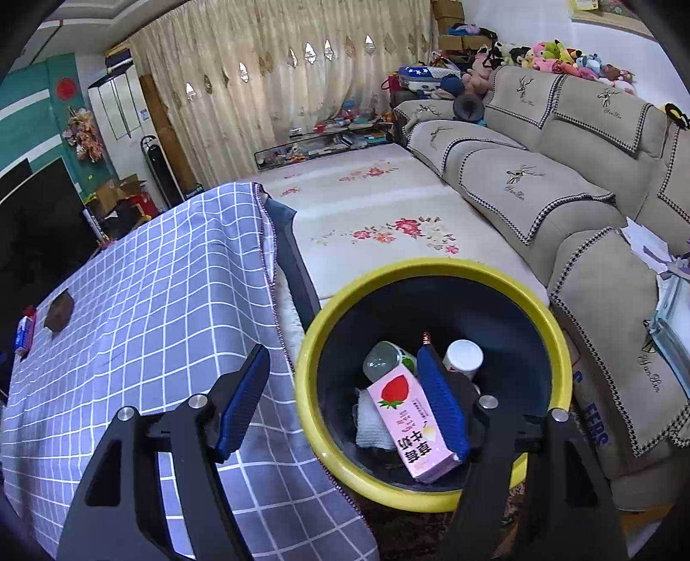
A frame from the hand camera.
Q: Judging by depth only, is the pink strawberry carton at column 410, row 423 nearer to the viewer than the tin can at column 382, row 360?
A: Yes
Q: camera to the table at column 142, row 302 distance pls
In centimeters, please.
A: Close to 22.8 centimeters.
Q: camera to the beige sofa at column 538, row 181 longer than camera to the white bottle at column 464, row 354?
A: Yes
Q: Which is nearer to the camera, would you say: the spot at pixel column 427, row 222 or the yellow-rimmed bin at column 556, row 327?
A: The yellow-rimmed bin at column 556, row 327, I think.
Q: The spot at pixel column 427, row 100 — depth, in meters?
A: Depth: 1.556 meters.
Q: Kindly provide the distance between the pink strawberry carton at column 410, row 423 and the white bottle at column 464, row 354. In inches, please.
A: I'd say 4.7 inches.
